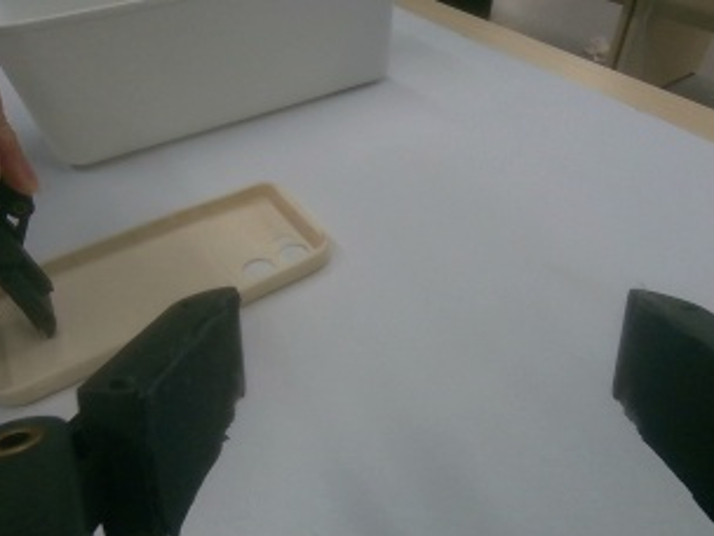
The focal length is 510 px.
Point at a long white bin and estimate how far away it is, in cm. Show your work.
Pixel: (179, 71)
Edge pixels: (12, 83), (369, 83)
Span in pixels = 369 − 12 = 357 px
Real span ≈ 24.5 cm
Distance = focal length × real span / span in pixels = 510 × 24.5 / 357 = 35.0 cm
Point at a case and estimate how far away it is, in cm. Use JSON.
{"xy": [170, 266], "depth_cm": 27.6}
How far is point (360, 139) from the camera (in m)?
0.37
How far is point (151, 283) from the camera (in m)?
0.27
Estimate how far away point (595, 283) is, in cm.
26.8
